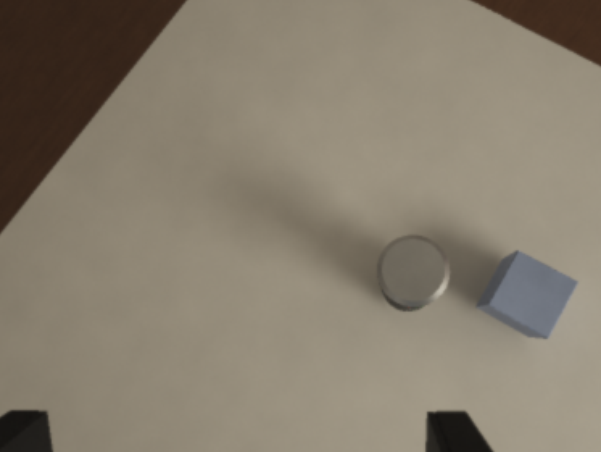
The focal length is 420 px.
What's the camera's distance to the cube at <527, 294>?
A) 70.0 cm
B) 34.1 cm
B
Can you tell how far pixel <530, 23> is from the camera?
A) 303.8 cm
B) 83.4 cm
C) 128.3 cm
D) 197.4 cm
C
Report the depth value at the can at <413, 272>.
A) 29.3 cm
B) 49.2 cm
A
